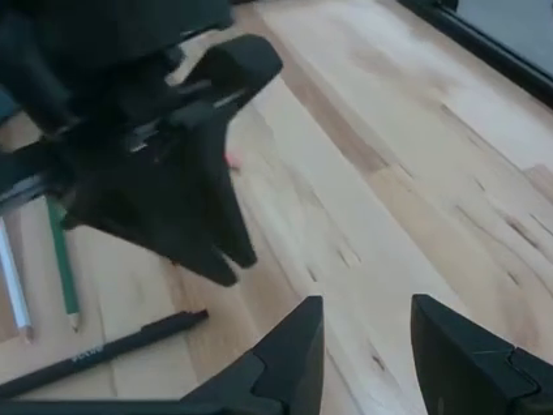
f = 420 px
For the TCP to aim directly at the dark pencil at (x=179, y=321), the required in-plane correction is 11 cm to the left and 9 cm down.
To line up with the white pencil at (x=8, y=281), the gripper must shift left.
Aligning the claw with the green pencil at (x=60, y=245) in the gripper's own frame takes 21 cm to the left and 6 cm down.
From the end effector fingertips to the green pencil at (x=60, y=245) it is 29 cm.
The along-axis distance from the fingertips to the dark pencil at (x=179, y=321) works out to 14 cm.
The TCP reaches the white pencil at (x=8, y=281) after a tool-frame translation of 23 cm to the left, 7 cm down and 16 cm forward.
